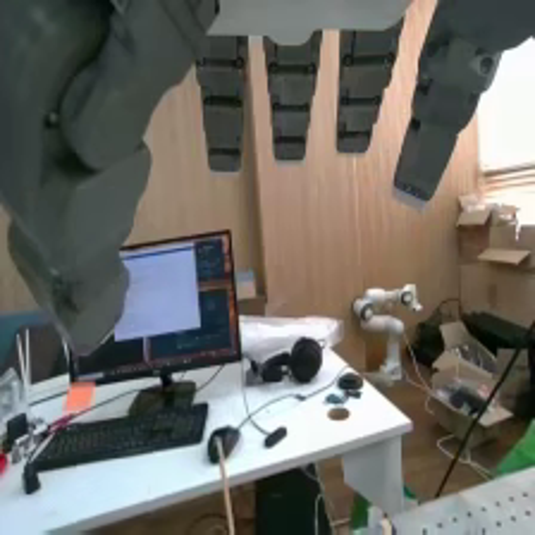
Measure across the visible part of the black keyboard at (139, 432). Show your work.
Real size ≈ 42.7 cm
Edge pixels: (44, 449), (204, 422)
Size in the image = √((204 − 44)² + (449 − 422)²) = 162 px
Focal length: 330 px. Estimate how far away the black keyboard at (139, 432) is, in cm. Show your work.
Depth = focal length × real size / size in the image = 330 × 42.7 / 162 = 87.0 cm
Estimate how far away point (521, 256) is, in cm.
252.1
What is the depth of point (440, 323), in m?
3.030
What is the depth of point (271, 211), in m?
2.614
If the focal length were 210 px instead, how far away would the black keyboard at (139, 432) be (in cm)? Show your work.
Depth = focal length × real size / size in the image = 210 × 42.7 / 162 = 55.4 cm
